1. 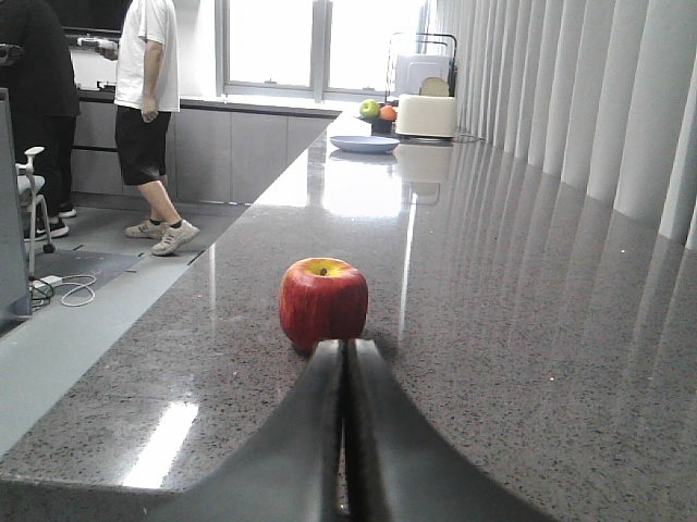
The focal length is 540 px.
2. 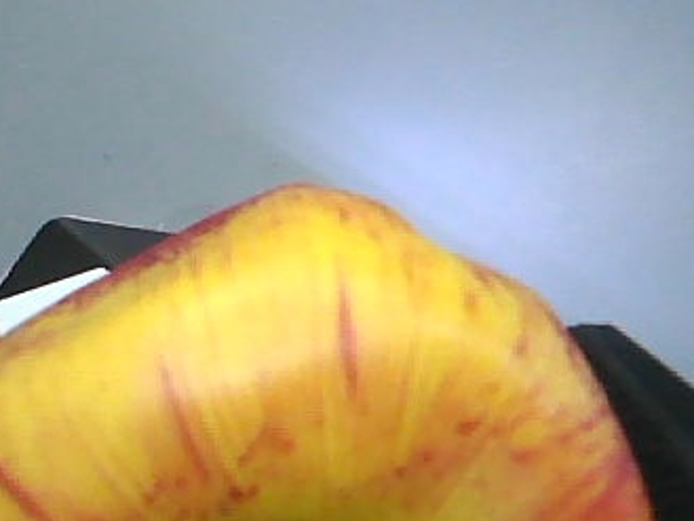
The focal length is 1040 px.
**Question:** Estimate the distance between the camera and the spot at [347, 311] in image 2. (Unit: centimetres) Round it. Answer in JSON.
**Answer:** {"value_cm": 9}

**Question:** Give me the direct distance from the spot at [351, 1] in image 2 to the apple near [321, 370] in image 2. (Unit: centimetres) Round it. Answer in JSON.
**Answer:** {"value_cm": 113}

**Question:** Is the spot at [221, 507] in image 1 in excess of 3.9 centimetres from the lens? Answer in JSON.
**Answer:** {"value": true}

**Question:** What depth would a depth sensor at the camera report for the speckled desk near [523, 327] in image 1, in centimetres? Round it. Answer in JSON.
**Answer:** {"value_cm": 48}

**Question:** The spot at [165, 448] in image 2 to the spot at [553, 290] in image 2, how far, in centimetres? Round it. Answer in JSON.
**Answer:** {"value_cm": 102}

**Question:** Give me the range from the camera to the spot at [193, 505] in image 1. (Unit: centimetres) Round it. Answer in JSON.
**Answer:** {"value_cm": 7}

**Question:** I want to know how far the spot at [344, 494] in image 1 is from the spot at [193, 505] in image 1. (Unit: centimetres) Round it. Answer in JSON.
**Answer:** {"value_cm": 25}

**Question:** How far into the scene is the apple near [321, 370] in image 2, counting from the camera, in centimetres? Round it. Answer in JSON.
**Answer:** {"value_cm": 9}

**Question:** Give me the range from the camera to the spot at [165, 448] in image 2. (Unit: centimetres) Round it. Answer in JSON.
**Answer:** {"value_cm": 9}

